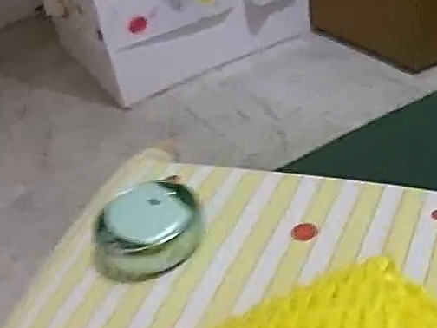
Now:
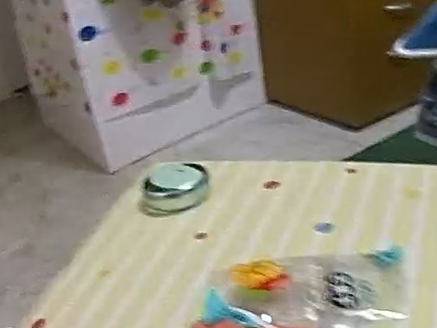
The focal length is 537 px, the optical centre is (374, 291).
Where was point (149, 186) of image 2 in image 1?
[104, 231]
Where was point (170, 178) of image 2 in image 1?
[138, 217]
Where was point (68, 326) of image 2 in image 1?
out of view
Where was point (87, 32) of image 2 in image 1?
out of view
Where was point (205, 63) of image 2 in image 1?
out of view
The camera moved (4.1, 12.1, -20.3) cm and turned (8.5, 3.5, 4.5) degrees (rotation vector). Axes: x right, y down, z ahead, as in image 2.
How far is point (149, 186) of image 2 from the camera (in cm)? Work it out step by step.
In image 1: (104, 231)
Lens distortion: too large to triangulate
Depth ~ 48.6 cm
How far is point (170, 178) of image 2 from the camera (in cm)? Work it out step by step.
In image 1: (138, 217)
Lens distortion: too large to triangulate
Depth ~ 49.0 cm
